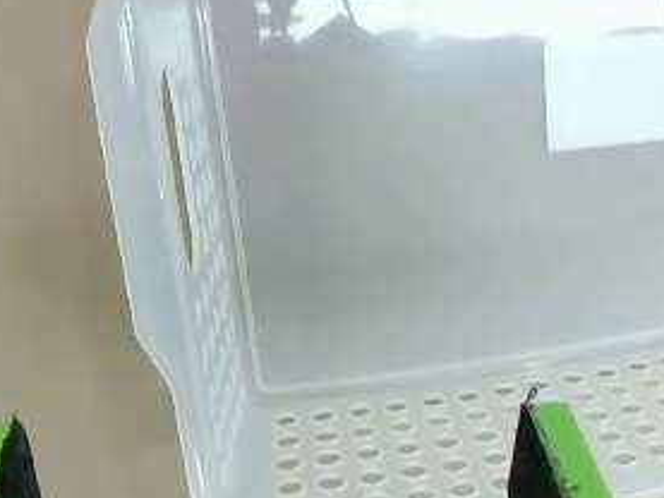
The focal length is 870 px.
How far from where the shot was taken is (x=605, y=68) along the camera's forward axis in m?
0.267

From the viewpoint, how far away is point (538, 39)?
0.863ft

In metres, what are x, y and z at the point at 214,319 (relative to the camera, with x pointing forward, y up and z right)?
(0.241, -0.020, -0.033)

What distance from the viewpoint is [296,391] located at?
0.291 m

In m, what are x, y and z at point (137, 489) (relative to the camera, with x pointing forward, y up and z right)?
(0.300, -0.088, -0.068)

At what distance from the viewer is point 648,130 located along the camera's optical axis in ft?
0.901

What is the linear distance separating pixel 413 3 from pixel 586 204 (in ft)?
0.288

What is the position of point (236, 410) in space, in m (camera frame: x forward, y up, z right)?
(0.257, -0.049, -0.028)

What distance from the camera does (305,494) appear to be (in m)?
0.242

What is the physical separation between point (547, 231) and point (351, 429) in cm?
9.1

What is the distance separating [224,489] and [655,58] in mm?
189

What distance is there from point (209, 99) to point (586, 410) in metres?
0.154

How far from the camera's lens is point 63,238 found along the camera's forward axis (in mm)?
271

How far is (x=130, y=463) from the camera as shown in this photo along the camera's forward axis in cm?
29.6

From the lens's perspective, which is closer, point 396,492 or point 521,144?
point 396,492

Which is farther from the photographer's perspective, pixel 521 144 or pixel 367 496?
pixel 521 144

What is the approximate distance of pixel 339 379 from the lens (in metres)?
0.293

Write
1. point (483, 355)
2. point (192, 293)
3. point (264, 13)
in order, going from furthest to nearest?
point (483, 355) → point (264, 13) → point (192, 293)

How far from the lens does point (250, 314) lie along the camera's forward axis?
28.2 centimetres

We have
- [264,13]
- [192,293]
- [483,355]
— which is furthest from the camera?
[483,355]

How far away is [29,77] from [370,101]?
0.349 feet
